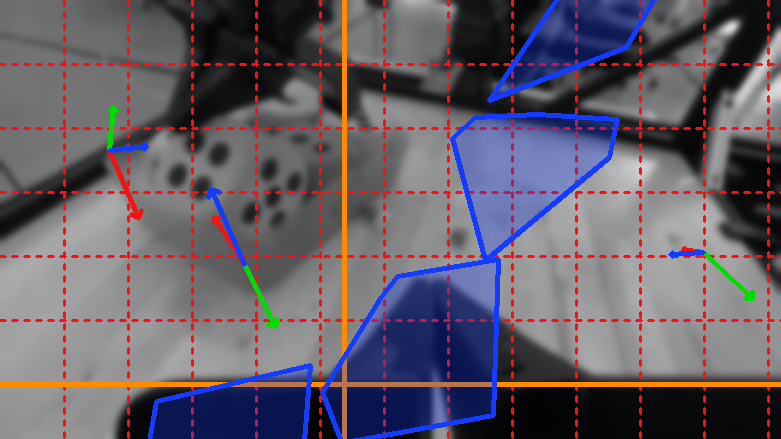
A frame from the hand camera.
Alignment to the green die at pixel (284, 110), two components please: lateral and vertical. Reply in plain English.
For a straight-on approach to the green die at pixel (284, 110), shift the end effector 5.0 inches to the left and 1.0 inches up.

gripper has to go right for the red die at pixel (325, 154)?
No.

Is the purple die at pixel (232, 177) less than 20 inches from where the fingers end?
Yes.

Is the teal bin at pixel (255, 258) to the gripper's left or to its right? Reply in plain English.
The teal bin at pixel (255, 258) lies to the gripper's left.

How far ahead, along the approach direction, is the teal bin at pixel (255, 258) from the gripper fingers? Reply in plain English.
Depth-wise, along the approach, the teal bin at pixel (255, 258) lies in front of the fingers by 7.0 inches.

